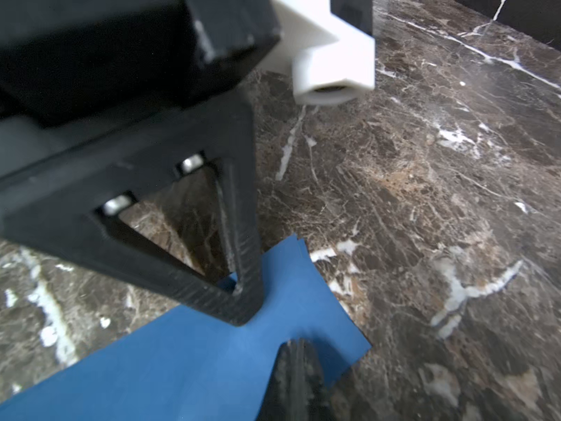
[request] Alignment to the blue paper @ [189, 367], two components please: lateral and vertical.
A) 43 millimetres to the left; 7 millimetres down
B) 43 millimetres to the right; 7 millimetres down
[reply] A
